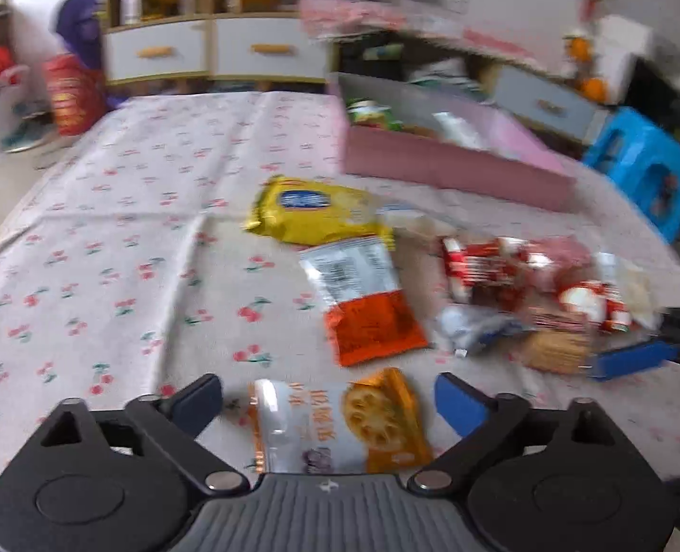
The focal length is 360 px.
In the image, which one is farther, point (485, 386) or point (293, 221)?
point (293, 221)

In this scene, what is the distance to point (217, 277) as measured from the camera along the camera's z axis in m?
0.197

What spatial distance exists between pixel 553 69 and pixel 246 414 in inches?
57.51

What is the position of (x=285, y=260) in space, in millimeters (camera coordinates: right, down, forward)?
(-33, -9, 213)

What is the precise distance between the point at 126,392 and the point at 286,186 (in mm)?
162

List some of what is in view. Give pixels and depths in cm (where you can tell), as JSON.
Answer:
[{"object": "white-and-orange biscuit packet", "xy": [340, 428], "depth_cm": 13.3}, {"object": "yellow packet", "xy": [317, 209], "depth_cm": 21.8}, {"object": "orange-and-silver packet", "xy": [364, 300], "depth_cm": 18.2}, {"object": "blue stool", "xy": [640, 167]}, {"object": "pink box", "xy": [450, 157], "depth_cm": 28.8}, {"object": "cherry-print tablecloth", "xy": [93, 257], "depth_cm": 19.4}]

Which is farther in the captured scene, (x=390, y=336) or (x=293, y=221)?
(x=293, y=221)

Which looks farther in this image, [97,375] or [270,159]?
[270,159]

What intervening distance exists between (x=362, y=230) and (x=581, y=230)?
0.901 ft

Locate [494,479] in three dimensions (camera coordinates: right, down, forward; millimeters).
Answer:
(30, 38, 55)

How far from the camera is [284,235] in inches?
8.38

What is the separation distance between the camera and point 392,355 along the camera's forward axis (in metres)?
0.175

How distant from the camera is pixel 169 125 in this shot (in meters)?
0.343

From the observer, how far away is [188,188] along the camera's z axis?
25.8 cm

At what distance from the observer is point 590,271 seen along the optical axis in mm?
269

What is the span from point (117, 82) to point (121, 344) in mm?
1222

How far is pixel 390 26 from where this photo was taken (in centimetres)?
86.6

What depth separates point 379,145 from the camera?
27.7 cm
